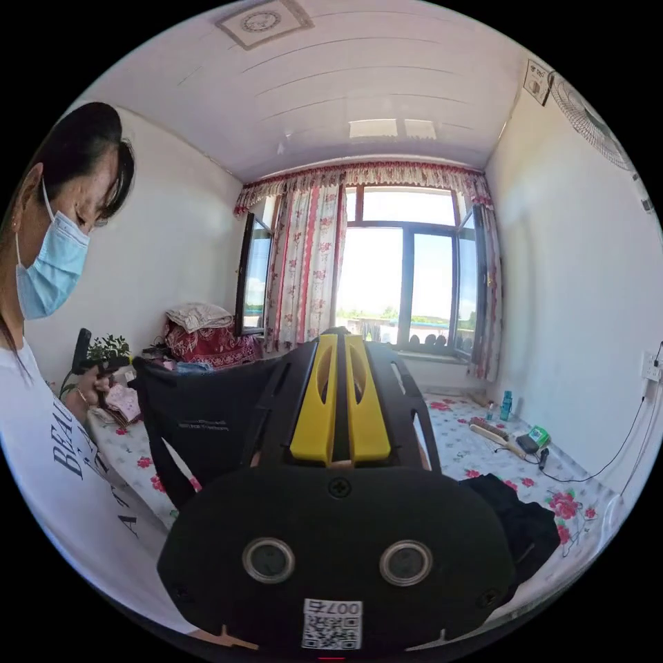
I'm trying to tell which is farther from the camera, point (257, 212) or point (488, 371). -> point (257, 212)
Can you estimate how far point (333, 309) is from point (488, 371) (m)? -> 2.13
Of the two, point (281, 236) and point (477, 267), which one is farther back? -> point (281, 236)
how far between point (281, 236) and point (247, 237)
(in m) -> 0.48
